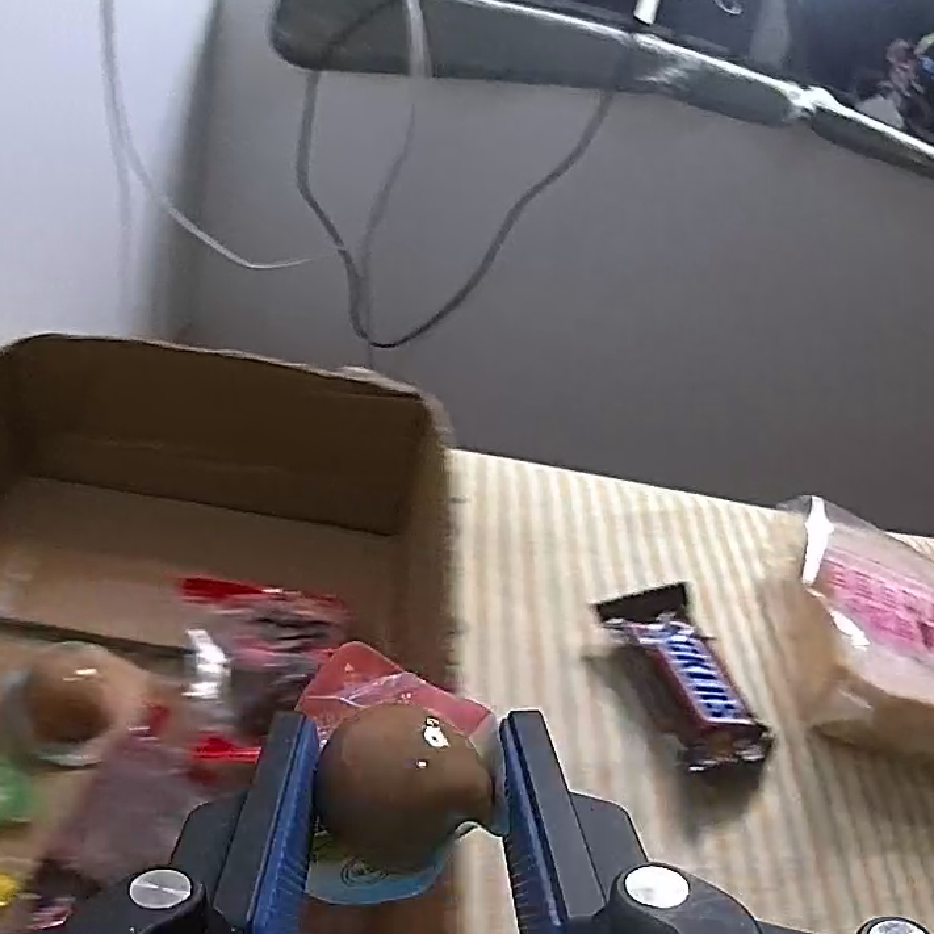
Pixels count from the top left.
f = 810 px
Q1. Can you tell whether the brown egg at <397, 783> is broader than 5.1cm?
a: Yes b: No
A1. b

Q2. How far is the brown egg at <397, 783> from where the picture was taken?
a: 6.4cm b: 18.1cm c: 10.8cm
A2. c

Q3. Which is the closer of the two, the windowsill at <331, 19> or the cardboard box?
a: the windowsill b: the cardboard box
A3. b

